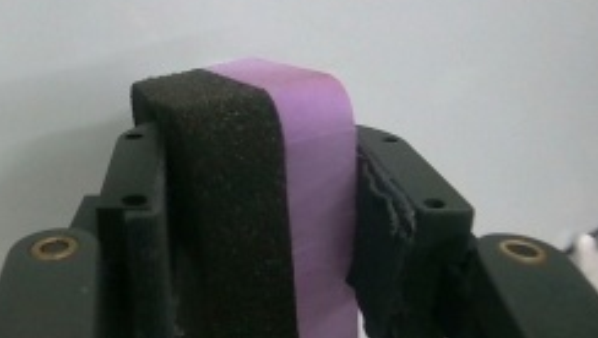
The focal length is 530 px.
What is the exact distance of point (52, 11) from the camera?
0.13m

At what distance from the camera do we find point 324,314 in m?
0.10

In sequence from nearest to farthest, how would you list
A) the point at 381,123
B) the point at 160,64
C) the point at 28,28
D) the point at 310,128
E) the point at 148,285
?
the point at 148,285, the point at 310,128, the point at 28,28, the point at 160,64, the point at 381,123

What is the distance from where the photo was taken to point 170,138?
0.10m

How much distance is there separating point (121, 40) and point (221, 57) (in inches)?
1.18

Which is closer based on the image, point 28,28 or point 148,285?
point 148,285

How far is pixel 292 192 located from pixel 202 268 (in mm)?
21

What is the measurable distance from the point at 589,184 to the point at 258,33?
21.0 centimetres

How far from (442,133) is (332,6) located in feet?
0.23

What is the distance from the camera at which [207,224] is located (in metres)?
0.09

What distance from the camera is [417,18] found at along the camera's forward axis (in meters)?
0.20

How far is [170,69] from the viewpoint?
0.15m

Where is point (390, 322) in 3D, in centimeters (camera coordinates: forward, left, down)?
(8.9, -1.5, 2.6)

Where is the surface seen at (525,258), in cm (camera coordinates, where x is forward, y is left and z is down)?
(8.0, -3.2, 1.3)

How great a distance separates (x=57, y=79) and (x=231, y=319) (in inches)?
3.06

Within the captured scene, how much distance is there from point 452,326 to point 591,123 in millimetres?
236

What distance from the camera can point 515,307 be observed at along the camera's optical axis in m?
0.07

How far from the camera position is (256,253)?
0.10m

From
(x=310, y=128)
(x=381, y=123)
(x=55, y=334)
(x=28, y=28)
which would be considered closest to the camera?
(x=55, y=334)

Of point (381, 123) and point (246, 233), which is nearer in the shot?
point (246, 233)

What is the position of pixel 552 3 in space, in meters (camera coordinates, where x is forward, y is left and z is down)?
(0.248, -0.105, -0.069)

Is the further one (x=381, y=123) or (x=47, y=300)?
(x=381, y=123)

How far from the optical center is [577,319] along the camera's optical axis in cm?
6.8
